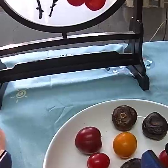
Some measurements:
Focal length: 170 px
(1) Can you tell how far the surface at (97, 80) is from the camera? I need it in cm.
Solution: Maybe 41.2 centimetres.
(2) Say the depth of the small red tomato located at (98, 161). I need it in cm.
Solution: The depth is 20.6 centimetres.
(3) The red plum located at (88, 140) — depth? I need it in cm.
Solution: Roughly 22.7 centimetres from the viewpoint.
(4) Which of the two, the surface at (56, 155) or the surface at (120, 24), is further from the camera?
Solution: The surface at (120, 24) is the farther one.
(5) How much is the distance from the red plum located at (88, 140) to the surface at (120, 24)? I need it in cm.
Solution: Best guess: 92.4 centimetres.
(6) Give me the range from the camera to the surface at (31, 146). I need it in cm.
Solution: About 25.6 centimetres.
(7) Could you figure out which of the surface at (46, 16) and the surface at (34, 80) is farther away?
Solution: The farther one is the surface at (34, 80).
(8) Work out how far the surface at (42, 93) is from the camera's viewpoint. I need it in cm.
Solution: The depth is 37.3 centimetres.
